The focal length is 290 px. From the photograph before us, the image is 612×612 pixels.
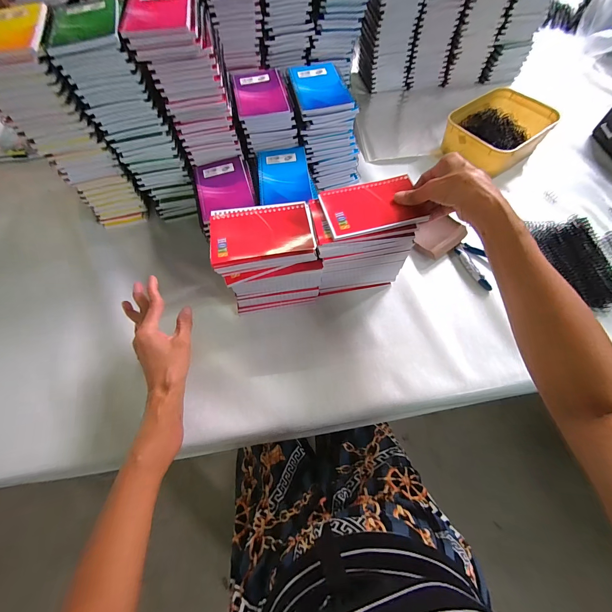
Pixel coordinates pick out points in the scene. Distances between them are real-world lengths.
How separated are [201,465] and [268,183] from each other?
1129 millimetres

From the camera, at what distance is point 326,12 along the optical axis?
573 millimetres

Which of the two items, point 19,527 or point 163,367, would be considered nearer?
point 163,367

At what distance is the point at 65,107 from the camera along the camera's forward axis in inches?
15.58

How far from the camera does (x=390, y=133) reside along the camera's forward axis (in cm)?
83.8

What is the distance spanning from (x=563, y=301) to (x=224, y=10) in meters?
0.70

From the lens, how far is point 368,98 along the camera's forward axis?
2.573 feet

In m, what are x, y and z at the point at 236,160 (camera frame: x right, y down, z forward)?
(-0.118, -0.245, 0.492)

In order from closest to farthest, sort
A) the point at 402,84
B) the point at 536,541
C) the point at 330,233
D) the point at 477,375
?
the point at 330,233
the point at 477,375
the point at 402,84
the point at 536,541

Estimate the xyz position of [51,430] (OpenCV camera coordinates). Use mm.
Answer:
(-378, 185, 432)

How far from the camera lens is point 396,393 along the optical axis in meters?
0.42

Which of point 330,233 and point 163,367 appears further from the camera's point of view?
point 330,233

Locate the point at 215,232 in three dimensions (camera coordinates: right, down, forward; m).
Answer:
(-0.120, -0.097, 0.385)

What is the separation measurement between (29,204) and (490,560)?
67.30 inches

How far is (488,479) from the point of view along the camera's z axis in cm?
109.2

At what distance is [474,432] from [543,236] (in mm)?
904

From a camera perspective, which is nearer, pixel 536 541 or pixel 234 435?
pixel 234 435

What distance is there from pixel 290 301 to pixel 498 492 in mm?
1155

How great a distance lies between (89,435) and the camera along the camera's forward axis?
406 mm

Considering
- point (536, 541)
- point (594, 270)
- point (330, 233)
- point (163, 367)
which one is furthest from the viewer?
point (536, 541)

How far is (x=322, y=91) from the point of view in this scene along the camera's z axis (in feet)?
1.57

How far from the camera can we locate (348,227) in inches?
15.04

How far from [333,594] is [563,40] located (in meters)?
1.43
